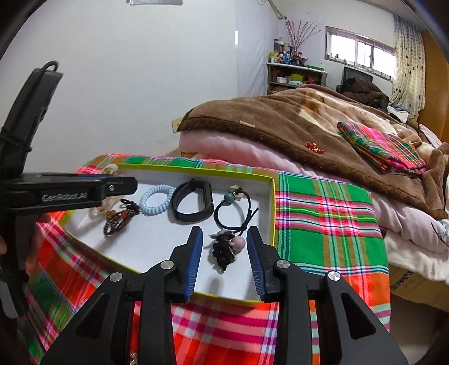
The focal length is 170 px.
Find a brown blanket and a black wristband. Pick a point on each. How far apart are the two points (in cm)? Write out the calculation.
Brown blanket: at (283, 121), depth ≈ 43.5 cm
Black wristband: at (184, 189), depth ≈ 23.2 cm
Offset across the image ≈ 28.9 cm
Depth offset = 43.5 - 23.2 = 20.3 cm
Distance = √(offset across the image² + depth offset²) = √(28.9² + 20.3²) = 35.3 cm
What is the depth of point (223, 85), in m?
1.336
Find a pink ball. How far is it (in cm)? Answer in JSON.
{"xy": [237, 242], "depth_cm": 16.5}
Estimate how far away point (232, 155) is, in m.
0.396
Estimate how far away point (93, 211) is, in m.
0.222
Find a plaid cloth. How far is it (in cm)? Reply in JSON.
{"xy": [326, 225], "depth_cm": 18.9}
